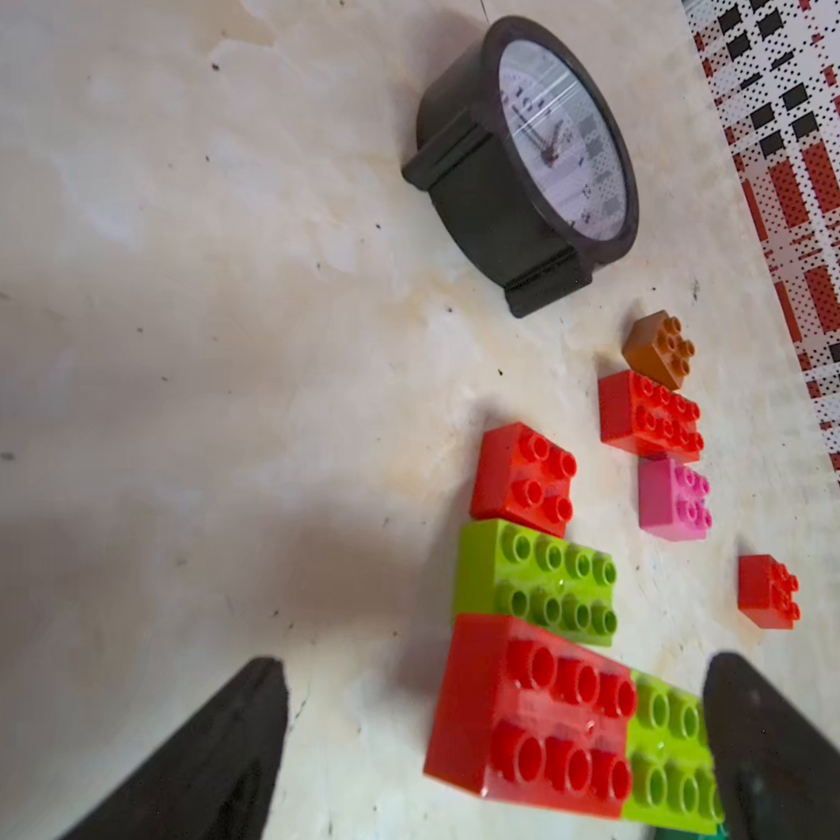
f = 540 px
Which side of the small red block @ 766,586 needs a block so the black round clock can't slide sideways into it, right or left, from the camera's view?
Left
Making a collage where they overlap and the real depth order is kept, which of the black round clock or the small red block @ 766,586 goes behind?
The small red block
Suppose the robot wants the small red block @ 766,586 to leave its view as fast as possible. Should it rotate the camera left or right?
Left
Suppose scene points in front of the lens get negative z values. Which object's z is the maximum of the two, the small red block @ 766,586 or the black round clock?
The black round clock
